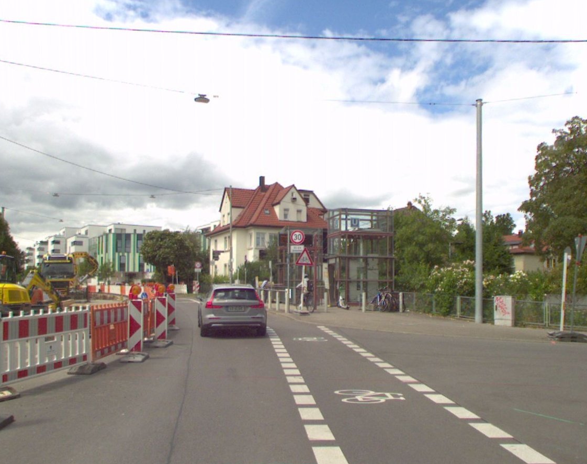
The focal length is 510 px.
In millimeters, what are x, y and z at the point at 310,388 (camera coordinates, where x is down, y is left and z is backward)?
(2172, -200, -6971)

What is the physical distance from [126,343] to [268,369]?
3.59 m

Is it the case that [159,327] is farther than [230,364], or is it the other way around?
[159,327]

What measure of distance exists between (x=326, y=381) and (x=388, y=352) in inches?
147

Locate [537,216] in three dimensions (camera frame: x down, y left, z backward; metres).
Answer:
(-1.26, -22.09, -49.09)

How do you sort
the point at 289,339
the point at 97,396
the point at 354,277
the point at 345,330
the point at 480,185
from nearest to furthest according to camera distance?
the point at 97,396
the point at 289,339
the point at 345,330
the point at 480,185
the point at 354,277

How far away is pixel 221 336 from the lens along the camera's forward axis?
545 inches

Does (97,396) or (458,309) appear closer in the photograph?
(97,396)

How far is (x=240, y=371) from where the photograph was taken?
836 cm

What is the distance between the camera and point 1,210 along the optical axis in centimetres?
5733

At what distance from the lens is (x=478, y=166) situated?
20349 millimetres

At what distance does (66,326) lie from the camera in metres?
7.74

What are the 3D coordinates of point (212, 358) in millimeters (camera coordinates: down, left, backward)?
(2508, 1679, -9930)

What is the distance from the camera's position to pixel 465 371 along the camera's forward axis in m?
8.84

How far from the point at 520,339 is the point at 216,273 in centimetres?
5029

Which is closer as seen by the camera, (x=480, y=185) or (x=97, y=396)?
(x=97, y=396)

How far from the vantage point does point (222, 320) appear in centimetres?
1295

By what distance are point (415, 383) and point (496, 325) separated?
12.8 metres

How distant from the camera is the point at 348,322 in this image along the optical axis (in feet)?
59.6

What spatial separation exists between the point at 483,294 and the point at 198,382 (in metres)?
15.0

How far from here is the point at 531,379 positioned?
8.17 metres

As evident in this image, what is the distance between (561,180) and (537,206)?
2.94 metres

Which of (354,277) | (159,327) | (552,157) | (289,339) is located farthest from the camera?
(552,157)
